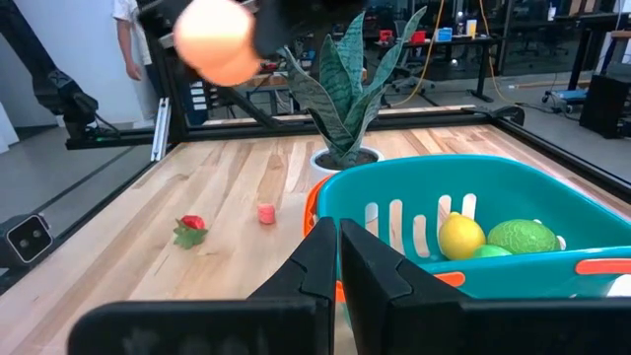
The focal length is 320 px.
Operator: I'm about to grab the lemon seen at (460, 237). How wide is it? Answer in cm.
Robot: 3.8
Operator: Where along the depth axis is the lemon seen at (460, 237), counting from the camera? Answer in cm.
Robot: 28.7
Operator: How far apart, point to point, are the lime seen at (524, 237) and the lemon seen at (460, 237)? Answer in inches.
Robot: 1.9
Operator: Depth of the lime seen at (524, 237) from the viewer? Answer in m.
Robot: 0.268
